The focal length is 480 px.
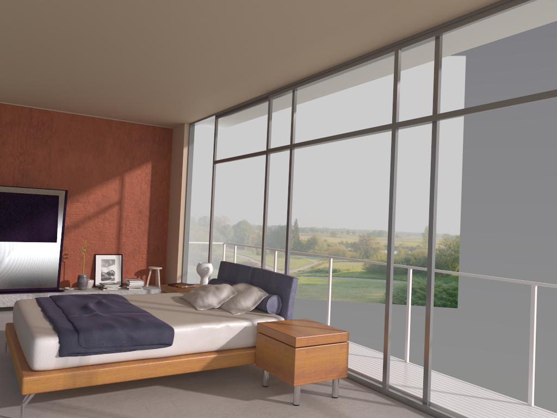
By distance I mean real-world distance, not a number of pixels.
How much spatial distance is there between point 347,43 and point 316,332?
2.61 m

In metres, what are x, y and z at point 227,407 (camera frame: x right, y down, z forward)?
(-0.41, 1.57, 3.83)

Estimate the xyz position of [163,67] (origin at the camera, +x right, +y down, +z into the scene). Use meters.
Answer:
(-1.29, -1.58, 5.40)

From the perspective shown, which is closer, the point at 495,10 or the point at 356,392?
the point at 495,10

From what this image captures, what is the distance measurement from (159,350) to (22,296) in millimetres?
4154

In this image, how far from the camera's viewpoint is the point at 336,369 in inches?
161

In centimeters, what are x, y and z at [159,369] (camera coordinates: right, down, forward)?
(-97, 131, 394)

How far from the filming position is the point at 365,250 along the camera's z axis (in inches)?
970

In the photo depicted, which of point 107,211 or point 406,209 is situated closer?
point 107,211

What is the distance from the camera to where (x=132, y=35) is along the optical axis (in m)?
4.47

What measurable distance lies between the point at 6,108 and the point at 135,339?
5.43 meters

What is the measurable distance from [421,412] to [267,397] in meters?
1.26

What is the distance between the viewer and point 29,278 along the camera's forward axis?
723 centimetres

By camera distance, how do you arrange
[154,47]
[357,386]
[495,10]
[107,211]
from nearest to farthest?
1. [495,10]
2. [357,386]
3. [154,47]
4. [107,211]

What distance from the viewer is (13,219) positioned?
23.5ft

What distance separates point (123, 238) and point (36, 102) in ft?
8.46

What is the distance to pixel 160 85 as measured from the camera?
6139 millimetres

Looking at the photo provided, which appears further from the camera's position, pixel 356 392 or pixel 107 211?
pixel 107 211

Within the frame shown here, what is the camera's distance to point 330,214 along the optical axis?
24914mm

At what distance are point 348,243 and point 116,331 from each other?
2154 centimetres

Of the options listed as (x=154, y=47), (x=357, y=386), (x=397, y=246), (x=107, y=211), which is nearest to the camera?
(x=357, y=386)

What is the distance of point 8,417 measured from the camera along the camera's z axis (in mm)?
3462

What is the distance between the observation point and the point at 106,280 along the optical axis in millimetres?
8198
